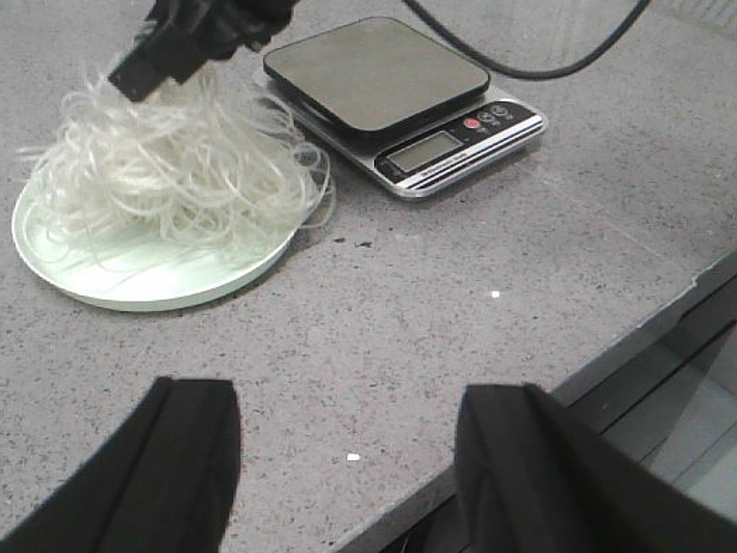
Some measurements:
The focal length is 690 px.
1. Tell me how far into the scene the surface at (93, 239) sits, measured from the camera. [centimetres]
Estimated at 42.4 cm.
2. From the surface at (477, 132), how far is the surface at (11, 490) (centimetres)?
I'd say 36.2 cm.
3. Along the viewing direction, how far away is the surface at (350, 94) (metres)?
It's roughly 0.502 m from the lens.
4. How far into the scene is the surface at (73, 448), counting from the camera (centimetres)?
Approximately 33.3 cm.
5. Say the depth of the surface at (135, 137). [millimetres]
The depth is 370 mm.
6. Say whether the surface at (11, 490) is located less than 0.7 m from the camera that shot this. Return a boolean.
True
